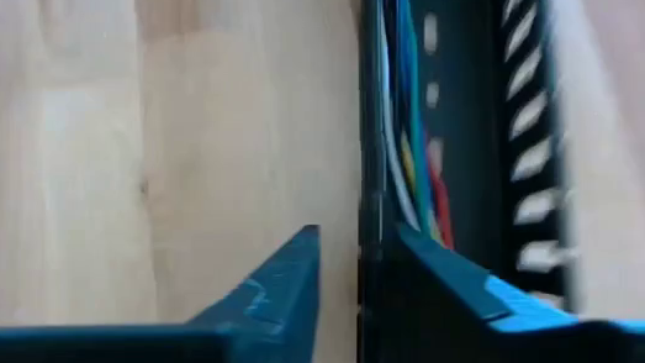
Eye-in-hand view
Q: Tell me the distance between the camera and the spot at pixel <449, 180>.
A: Around 12.8 cm.
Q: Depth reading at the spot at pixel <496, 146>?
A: Around 13.3 cm.
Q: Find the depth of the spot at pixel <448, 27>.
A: Around 13.8 cm.
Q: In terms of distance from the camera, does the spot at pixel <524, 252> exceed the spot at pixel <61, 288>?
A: Nope.
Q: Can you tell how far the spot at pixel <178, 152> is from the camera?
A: Around 15.2 cm.
